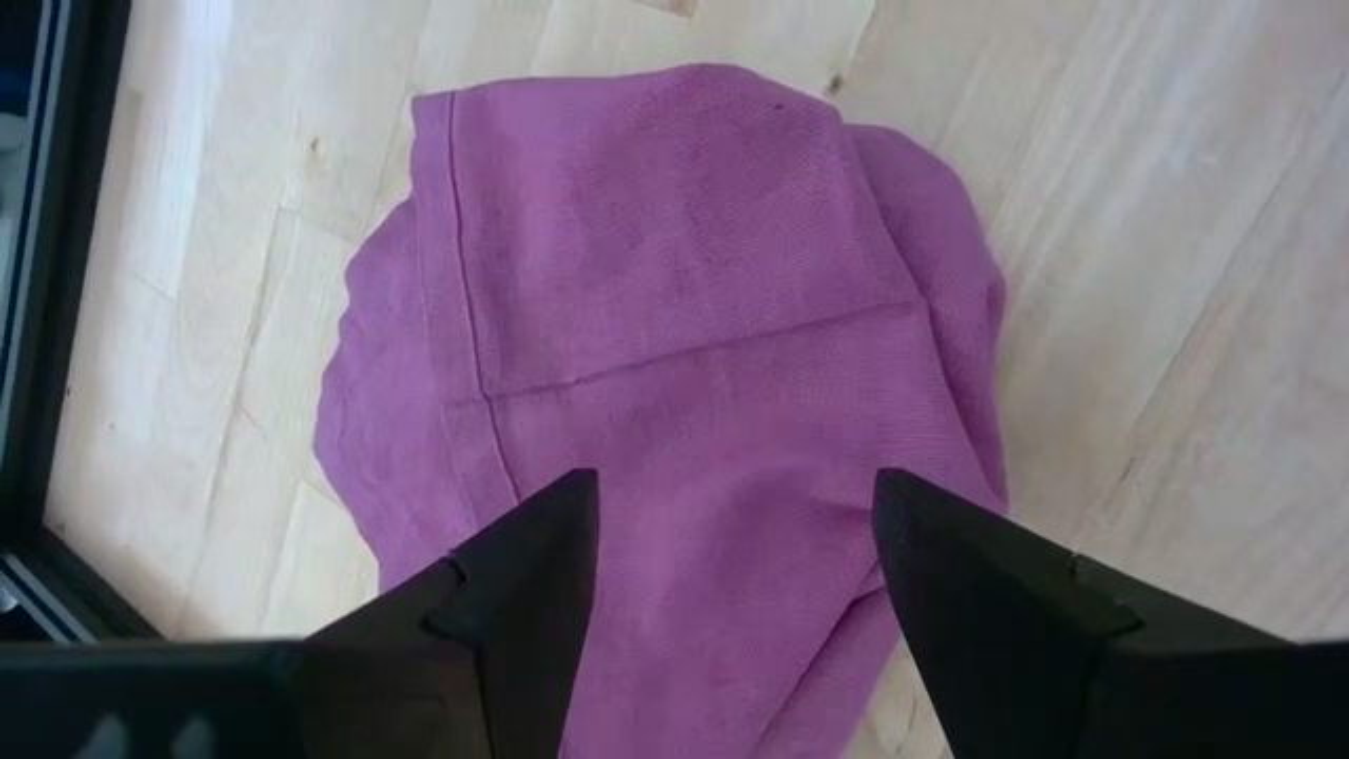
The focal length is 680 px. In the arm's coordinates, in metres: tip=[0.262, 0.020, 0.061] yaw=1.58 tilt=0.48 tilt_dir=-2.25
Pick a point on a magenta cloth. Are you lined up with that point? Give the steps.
Magenta cloth: pixel (677, 283)
Where the gripper would land: (806, 459)
Offset right in the image ≈ -0.030 m
Offset up in the image ≈ 0.040 m
Image right, in the arm's axes = (cos(yaw), sin(yaw)) = (cos(1.58), sin(1.58)) = (-0.009, 1.000)
Image up, in the arm's axes = (-sin(yaw), cos(yaw)) = (-1.000, -0.009)
Move = offset right · image right + offset up · image up = -0.030 · (-0.009, 1.000) + 0.040 · (-1.000, -0.009) = (-0.040, -0.030) m
Target = tip + move = (0.262, 0.020) + (-0.040, -0.030) = (0.222, -0.010) m
Length of the move = √((-0.040)² + (-0.030)²) = 0.050 m
Lined up (within 0.02 m)? 0.050 ≥ 0.02, so no
